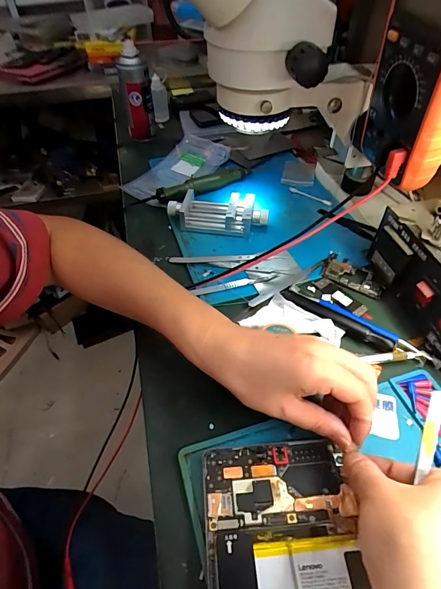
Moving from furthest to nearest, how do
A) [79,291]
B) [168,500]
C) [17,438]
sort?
[17,438] → [79,291] → [168,500]

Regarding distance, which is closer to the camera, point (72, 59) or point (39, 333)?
point (72, 59)

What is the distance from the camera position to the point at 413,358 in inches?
13.90

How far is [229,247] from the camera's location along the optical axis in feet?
1.563

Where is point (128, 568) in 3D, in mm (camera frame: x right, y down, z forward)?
(-109, 326, 421)

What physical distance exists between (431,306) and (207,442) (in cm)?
25.1

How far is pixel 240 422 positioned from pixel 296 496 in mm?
74

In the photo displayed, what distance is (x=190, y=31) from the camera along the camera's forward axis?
83.2cm

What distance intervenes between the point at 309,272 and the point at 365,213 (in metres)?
0.135

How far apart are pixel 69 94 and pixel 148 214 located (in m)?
0.510

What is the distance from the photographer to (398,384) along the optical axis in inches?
13.20

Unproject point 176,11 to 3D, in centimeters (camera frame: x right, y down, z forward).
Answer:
(-10.3, -66.6, 83.5)

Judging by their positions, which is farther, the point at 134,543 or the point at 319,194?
the point at 319,194

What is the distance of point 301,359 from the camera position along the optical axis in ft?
0.846

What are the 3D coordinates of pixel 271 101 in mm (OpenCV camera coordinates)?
(54, -204, 374)

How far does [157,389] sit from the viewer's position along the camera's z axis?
0.350 meters

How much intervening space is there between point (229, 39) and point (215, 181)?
0.735ft

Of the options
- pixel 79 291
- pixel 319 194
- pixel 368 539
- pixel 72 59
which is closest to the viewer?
pixel 368 539

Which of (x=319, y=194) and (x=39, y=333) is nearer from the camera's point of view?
(x=319, y=194)

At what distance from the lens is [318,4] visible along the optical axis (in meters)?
0.322

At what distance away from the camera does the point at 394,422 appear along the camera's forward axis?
319mm

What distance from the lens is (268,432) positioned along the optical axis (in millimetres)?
309

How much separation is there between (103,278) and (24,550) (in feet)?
0.993
